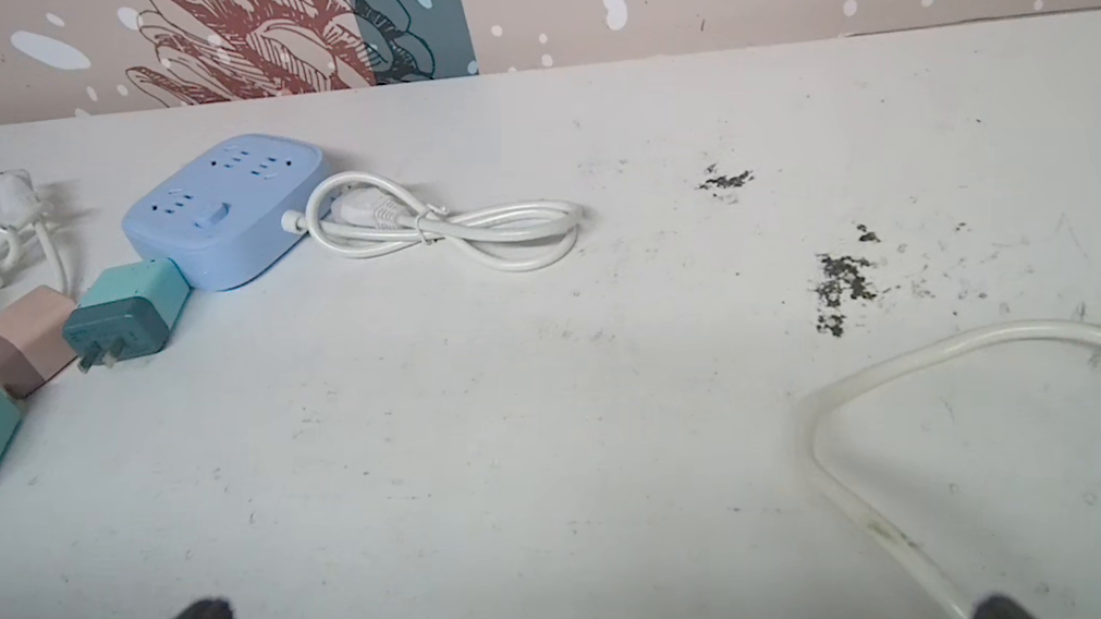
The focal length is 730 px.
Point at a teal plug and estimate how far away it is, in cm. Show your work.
Position in the image: (122, 322)
Endpoints: (115, 267), (138, 355)
Size in pixels = sqrt((138 - 115)^2 + (355 - 267)^2) = 91 px
Actual size: about 4.8 cm
Distance = focal length * actual size / size in pixels = 730 * 4.8 / 91 = 38.5 cm
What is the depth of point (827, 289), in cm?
32.4
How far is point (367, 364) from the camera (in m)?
0.34
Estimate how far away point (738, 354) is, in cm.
30.5
